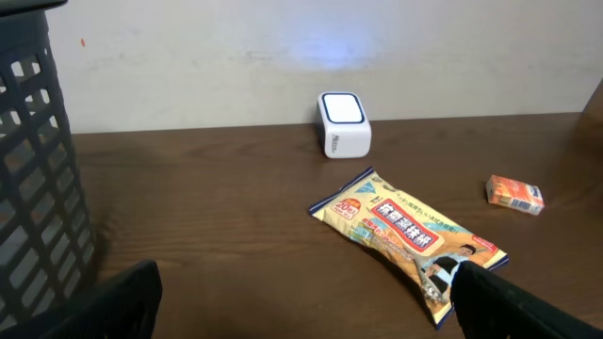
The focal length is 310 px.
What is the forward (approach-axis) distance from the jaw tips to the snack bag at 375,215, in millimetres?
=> About 257 mm
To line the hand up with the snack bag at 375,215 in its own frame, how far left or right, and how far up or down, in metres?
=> 0.091 m right / 0.153 m down
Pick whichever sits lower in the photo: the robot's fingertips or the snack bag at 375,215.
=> The robot's fingertips
